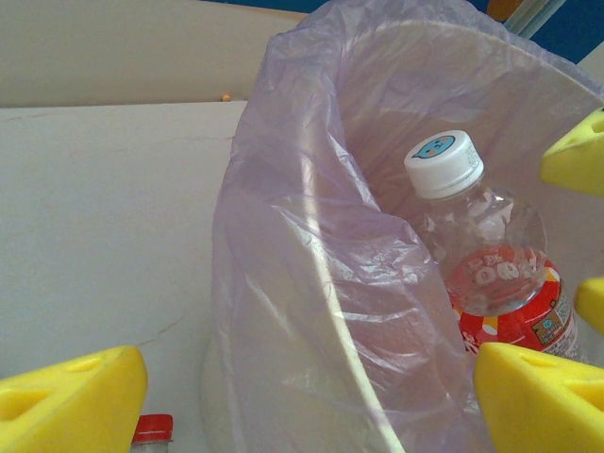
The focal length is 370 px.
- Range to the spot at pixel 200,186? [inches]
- 17.3 in, roughly.
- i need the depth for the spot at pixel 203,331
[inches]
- That's 14.0 in.
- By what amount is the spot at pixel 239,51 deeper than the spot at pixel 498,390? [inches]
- The spot at pixel 239,51 is farther by 16.1 in.
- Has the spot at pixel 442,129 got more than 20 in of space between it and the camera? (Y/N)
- N
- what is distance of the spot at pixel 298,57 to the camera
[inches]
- Roughly 4.4 in.
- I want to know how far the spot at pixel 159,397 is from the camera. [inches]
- 12.3 in, roughly.
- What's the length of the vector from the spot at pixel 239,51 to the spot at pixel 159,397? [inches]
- 16.5 in or so.
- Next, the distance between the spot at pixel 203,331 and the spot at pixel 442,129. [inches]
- I get 10.7 in.
